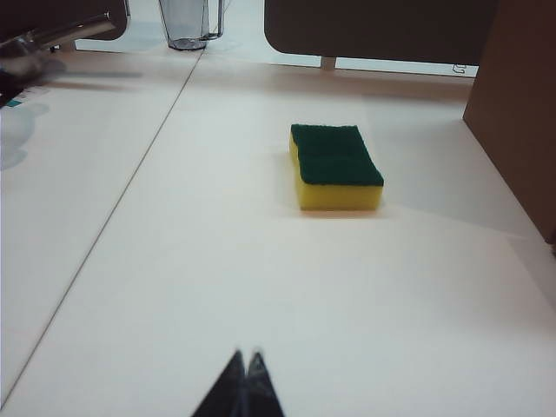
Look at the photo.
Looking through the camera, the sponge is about 329 millimetres away.
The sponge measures 70 millimetres across.
